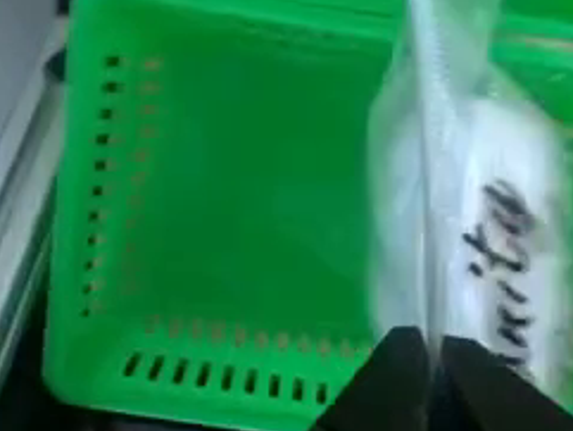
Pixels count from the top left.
What depth does the camera see point [120, 29] at in m?
0.202 metres

From this vantage point, how far off is point [231, 234] in m?
0.251 metres

which one is more distant point [193, 248] or point [89, 58]
Point [193, 248]

Range to point [305, 341] in m?
0.249 metres

What is the distance between the camera and point [110, 98] in m?
0.207 metres

Measure the straight-line distance from point [110, 98] to point [120, 29]. (in m)
0.018 metres

I need to know: is point [514, 396] over 0.2 metres from the camera? (yes/no)
No

